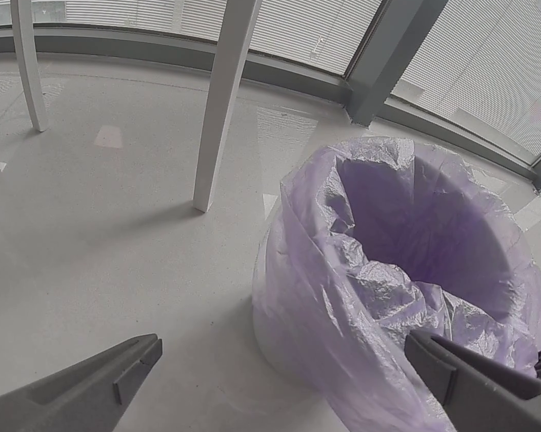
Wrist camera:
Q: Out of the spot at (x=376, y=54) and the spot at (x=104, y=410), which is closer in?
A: It looks like the spot at (x=104, y=410) is nearer.
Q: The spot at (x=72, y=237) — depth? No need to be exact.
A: Estimated at 33 cm.
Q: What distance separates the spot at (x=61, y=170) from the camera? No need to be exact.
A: About 38 cm from the camera.
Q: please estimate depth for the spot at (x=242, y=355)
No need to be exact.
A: That's 32 cm.
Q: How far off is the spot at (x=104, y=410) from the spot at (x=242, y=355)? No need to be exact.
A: About 28 cm.
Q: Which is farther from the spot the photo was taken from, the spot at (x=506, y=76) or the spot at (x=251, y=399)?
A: I'd go with the spot at (x=506, y=76).
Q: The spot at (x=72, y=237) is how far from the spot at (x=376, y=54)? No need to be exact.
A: Close to 80 cm.
